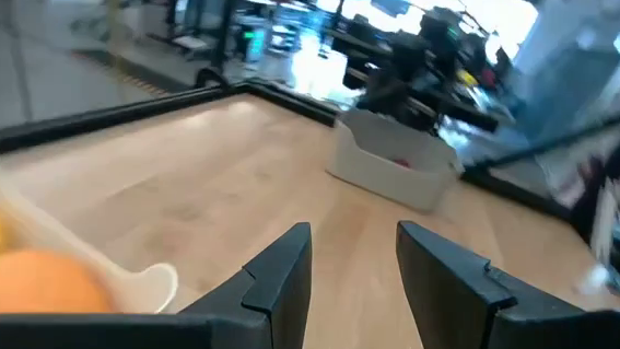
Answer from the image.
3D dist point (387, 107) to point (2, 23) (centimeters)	433.4
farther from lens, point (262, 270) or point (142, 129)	point (142, 129)
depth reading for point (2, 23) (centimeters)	339.2
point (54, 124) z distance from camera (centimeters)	39.3
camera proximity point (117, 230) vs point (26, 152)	point (117, 230)
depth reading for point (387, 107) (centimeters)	55.6
